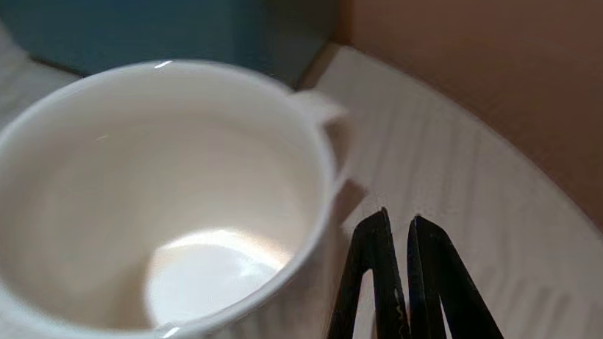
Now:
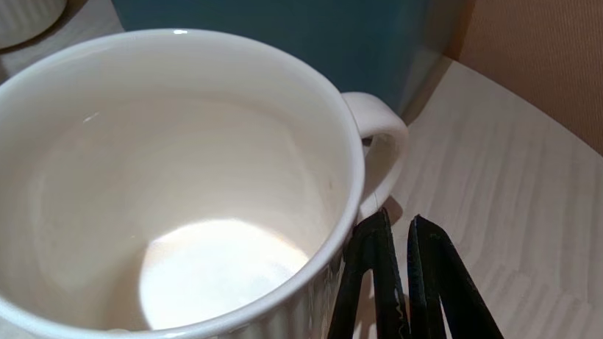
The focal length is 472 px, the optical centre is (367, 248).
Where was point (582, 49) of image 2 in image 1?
[461, 24]
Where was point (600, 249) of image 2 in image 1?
[474, 208]
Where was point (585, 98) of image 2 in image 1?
[474, 70]
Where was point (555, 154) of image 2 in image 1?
[437, 125]
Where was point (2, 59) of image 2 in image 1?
out of view
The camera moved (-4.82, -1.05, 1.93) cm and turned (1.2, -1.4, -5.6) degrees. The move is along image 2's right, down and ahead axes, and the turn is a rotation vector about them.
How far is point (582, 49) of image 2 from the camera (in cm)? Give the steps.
Match in image 1: (461, 24)
Lens distortion: small
Without the rotation = (461, 24) rotated by (-1.2, 1.4, 5.6) degrees = (493, 45)
Shift in x = 493 − 582 = -89 px
Pixels from centre = 493 − 367 = 126 px
Depth = (focal length × move right − pixels from centre × move ahead) / shift = (472 × (-4.82) − 126 × 1.93) / (-89) = (-2275.04 − 243.18) / (-89) = -2518.22 / (-89) = 28.3 cm
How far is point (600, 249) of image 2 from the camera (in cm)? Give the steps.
Match in image 1: (474, 208)
Lens distortion: small
Without the rotation = (474, 208) rotated by (-1.2, 1.4, 5.6) degrees = (489, 229)
Shift in x = 489 − 600 = -111 px
Pixels from centre = 489 − 367 = 122 px
Depth = (focal length × move right − pixels from centre × move ahead) / shift = (472 × (-4.82) − 122 × 1.93) / (-111) = (-2275.04 − 235.46) / (-111) = -2510.5 / (-111) = 22.6 cm
